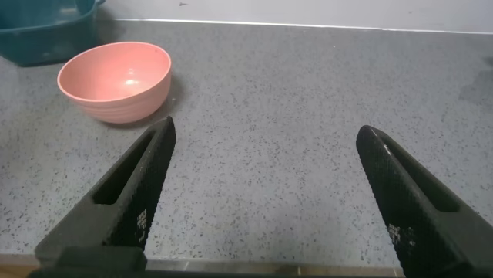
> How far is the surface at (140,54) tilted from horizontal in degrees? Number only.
69
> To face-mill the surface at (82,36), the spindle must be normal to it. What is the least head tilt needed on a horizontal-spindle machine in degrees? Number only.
21
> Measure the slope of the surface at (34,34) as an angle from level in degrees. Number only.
73
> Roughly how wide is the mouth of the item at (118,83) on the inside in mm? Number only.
134
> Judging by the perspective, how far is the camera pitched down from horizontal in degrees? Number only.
47
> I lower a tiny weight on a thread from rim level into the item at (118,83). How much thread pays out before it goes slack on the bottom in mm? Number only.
60
